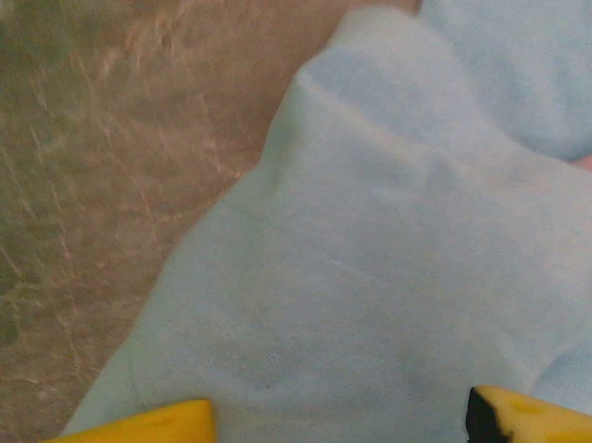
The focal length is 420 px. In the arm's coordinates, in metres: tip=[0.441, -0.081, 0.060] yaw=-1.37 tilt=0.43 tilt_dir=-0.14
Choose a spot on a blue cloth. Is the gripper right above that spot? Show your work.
Blue cloth: pixel (413, 253)
Where the gripper would land: (336, 401)
Offset right in the picture ≈ 0.020 m
Offset up in the picture ≈ 0.034 m
Picture right, in the arm's axes = (cos(yaw), sin(yaw)) = (cos(-1.37), sin(-1.37)) = (0.199, -0.980)
Picture up, in the arm's axes = (-sin(yaw), cos(yaw)) = (0.980, 0.199)
Move = offset right · picture right + offset up · picture up = 0.020 · (0.199, -0.980) + 0.034 · (0.980, 0.199) = (0.037, -0.013) m
Goal = tip + move = (0.441, -0.081) + (0.037, -0.013) = (0.478, -0.094) m
Distance to move = √(0.037² + (-0.013)²) = 0.039 m
Lined up (within 0.02 m)? 0.039 ≥ 0.02, so no
